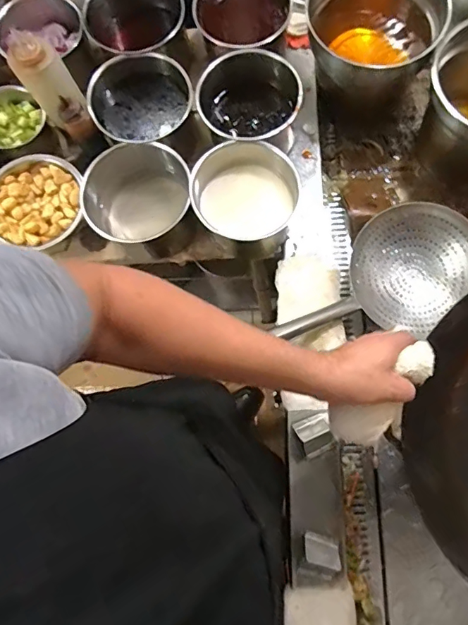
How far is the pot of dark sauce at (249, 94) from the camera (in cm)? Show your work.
Endpoints: (196, 94), (303, 94)
Physical size ≈ 18.8 cm
Size in the image = 303 − 196 = 107 px
Focal length ≈ 470 px
Depth = focal length × physical size / size in the image = 470 × 18.8 / 107 = 82.6 cm
